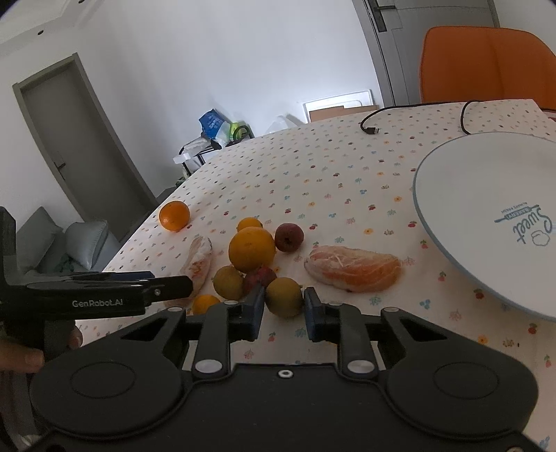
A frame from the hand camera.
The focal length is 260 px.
Looking through the camera, the small yellow-green fruit at column 284, row 296 is about 13.3 cm away.
The camera's distance to the spot at pixel column 67, row 242 is greater than its distance to the spot at pixel column 105, row 321 by 121.0 cm.
Seen from the camera, the big orange at column 250, row 249 lies at a depth of 19.9 cm.
The distance from the big orange at column 250, row 249 to the small yellow-green fruit at column 284, row 296 is 7.4 cm.
Between the white plate at column 487, row 194 and the spot at pixel column 92, row 169, the one more in the foreground is the white plate at column 487, row 194.
From the camera's viewpoint, the farther of the spot at pixel column 132, row 182 and the spot at pixel column 470, row 267 is the spot at pixel column 132, row 182.
The white plate at column 487, row 194 and the spot at pixel column 92, row 169 sit about 279.9 cm from each other.
From the spot at pixel column 105, row 198 to the spot at pixel column 470, row 267 it is 278.4 cm.
